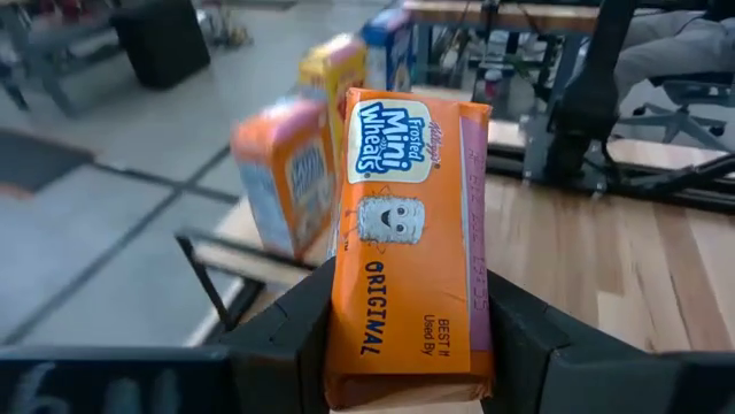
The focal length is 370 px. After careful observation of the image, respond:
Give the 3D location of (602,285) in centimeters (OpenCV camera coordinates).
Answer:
(29.8, 9.7, 47.3)

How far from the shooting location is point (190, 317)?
1.449 m

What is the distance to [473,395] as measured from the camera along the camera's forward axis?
7.6 cm

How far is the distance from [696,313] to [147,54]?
3465 mm

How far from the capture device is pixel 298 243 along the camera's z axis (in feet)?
1.067

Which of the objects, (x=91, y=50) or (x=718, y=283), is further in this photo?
(x=91, y=50)

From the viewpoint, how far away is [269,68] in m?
3.286

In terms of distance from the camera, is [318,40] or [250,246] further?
[318,40]

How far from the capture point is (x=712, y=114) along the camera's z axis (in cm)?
204.8

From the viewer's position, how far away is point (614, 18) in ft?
1.544

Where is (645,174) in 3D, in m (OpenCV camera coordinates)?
(0.456, -0.059, 0.608)

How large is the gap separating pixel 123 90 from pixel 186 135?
111.1 cm

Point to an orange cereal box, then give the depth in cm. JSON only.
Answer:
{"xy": [409, 235], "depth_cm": 7.7}

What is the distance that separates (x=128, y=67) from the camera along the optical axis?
3.388 metres

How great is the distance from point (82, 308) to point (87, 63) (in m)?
2.374

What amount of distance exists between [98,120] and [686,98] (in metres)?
3.787

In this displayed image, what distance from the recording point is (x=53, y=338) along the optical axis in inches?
55.61

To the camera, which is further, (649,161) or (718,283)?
(649,161)
